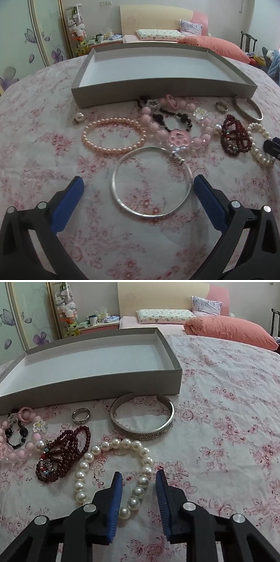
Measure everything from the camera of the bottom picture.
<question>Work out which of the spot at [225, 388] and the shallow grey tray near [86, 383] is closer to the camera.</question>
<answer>the shallow grey tray near [86, 383]</answer>
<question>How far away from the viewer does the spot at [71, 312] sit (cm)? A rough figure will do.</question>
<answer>159 cm</answer>
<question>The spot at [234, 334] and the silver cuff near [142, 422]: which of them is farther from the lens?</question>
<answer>the spot at [234, 334]</answer>
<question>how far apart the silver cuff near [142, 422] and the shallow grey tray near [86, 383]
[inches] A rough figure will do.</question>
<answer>3 in</answer>
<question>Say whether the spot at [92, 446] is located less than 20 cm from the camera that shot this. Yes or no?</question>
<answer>yes</answer>
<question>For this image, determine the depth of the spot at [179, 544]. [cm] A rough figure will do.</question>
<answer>9 cm</answer>
